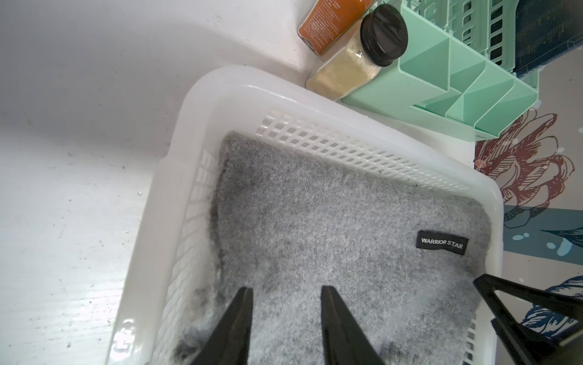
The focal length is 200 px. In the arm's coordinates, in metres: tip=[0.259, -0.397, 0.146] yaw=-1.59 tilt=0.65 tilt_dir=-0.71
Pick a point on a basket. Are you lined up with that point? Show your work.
Basket: at (240, 99)
Spot straight below the gripper: (232, 232)
Offset right in the picture ≈ -0.014 m, after correcting for the viewing angle (in raw pixels, the point is right of the landing spot)
Offset up in the picture ≈ 0.096 m
Picture right, in the arm's axes = (cos(yaw), sin(yaw)) = (cos(-1.59), sin(-1.59)) = (-0.019, -1.000)
Picture up, in the arm's axes = (-sin(yaw), cos(yaw)) = (1.000, -0.019)
Move = offset right × picture right + offset up × picture up = -0.014 × (-0.019, -1.000) + 0.096 × (1.000, -0.019) = (0.096, 0.012) m
Goal = tip + move = (0.259, -0.397) + (0.096, 0.012) = (0.355, -0.385) m
Length of the move = √(0.096² + 0.012²) = 0.097 m
Lined up (within 0.02 m)? 0.097 ≥ 0.02, so no
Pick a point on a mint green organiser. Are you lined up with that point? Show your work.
Mint green organiser: at (442, 89)
Spot straight below the gripper: (232, 232)
Offset right in the picture ≈ 0.208 m
Offset up in the picture ≈ 0.143 m
Picture right, in the arm's axes = (cos(yaw), sin(yaw)) = (cos(-1.59), sin(-1.59)) = (-0.019, -1.000)
Picture up, in the arm's axes = (-sin(yaw), cos(yaw)) = (1.000, -0.019)
Move = offset right × picture right + offset up × picture up = 0.208 × (-0.019, -1.000) + 0.143 × (1.000, -0.019) = (0.139, -0.211) m
Goal = tip + move = (0.259, -0.397) + (0.139, -0.211) = (0.398, -0.608) m
Length of the move = √(0.139² + (-0.211)²) = 0.253 m
Lined up (within 0.02 m)? 0.253 ≥ 0.02, so no
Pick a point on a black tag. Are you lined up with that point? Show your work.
Black tag: at (430, 240)
Spot straight below the gripper: (232, 232)
Offset right in the picture ≈ 0.184 m
Offset up in the picture ≈ -0.008 m
Picture right, in the arm's axes = (cos(yaw), sin(yaw)) = (cos(-1.59), sin(-1.59)) = (-0.019, -1.000)
Picture up, in the arm's axes = (-sin(yaw), cos(yaw)) = (1.000, -0.019)
Move = offset right × picture right + offset up × picture up = 0.184 × (-0.019, -1.000) + (-0.008) × (1.000, -0.019) = (-0.011, -0.184) m
Goal = tip + move = (0.259, -0.397) + (-0.011, -0.184) = (0.248, -0.581) m
Length of the move = √((-0.011)² + (-0.184)²) = 0.184 m
Lined up (within 0.02 m)? 0.184 ≥ 0.02, so no
